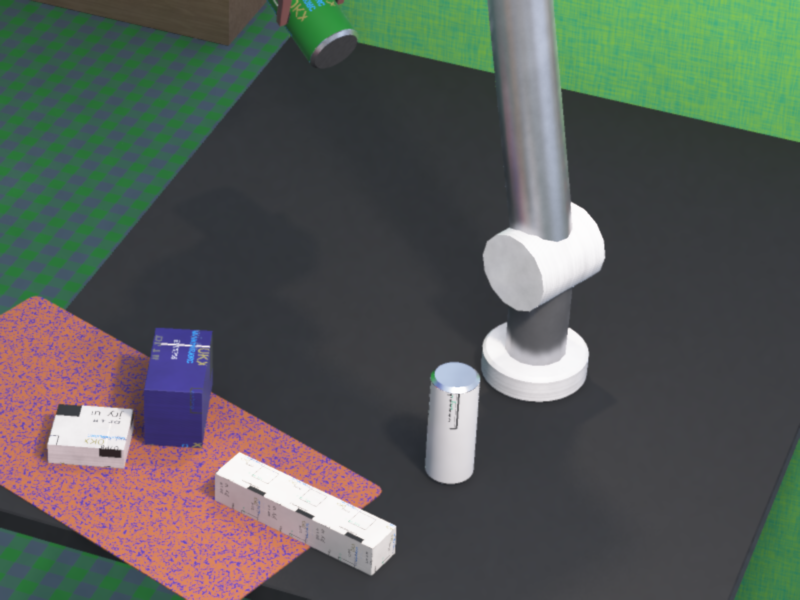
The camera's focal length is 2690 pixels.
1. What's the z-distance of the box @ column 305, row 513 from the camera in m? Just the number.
2.83
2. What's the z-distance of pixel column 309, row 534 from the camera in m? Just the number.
2.84
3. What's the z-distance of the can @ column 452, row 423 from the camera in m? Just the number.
2.89
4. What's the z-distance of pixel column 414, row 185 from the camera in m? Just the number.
3.43
